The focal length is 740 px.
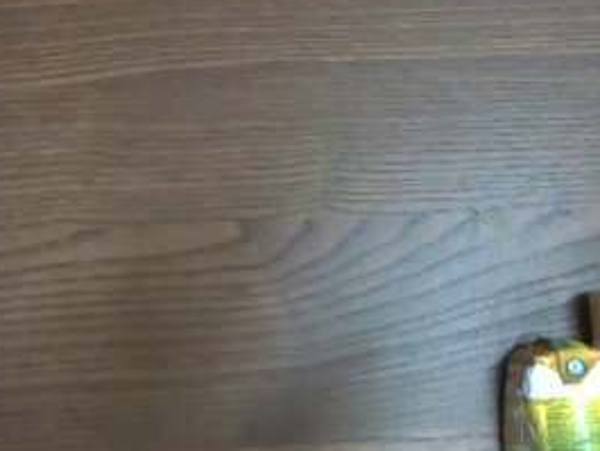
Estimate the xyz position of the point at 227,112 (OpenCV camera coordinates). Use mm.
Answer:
(-38, -62, 425)

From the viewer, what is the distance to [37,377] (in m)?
0.407

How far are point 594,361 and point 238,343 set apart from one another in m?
0.187

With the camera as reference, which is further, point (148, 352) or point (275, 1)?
point (275, 1)

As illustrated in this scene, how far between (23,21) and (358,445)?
0.298 m

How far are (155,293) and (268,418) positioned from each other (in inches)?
3.58

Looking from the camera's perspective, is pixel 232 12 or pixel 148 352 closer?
pixel 148 352

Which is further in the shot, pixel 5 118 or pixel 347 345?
pixel 5 118

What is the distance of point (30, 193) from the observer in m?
0.423

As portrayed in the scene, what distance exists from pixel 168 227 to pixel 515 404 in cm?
20.9

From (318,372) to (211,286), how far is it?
74mm

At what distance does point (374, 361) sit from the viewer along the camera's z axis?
39.9cm

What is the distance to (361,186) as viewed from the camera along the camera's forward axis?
414 millimetres

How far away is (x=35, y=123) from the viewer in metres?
0.429

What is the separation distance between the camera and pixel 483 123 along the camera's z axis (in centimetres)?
41.6

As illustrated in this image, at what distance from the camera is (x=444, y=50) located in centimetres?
42.4

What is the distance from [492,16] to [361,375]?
0.722ft

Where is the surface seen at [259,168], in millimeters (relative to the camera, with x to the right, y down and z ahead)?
(-21, -31, 419)

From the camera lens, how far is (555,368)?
0.347 meters

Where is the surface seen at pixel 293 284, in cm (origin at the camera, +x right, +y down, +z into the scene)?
(-0.3, 3.3, 40.8)

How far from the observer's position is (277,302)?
1.334ft
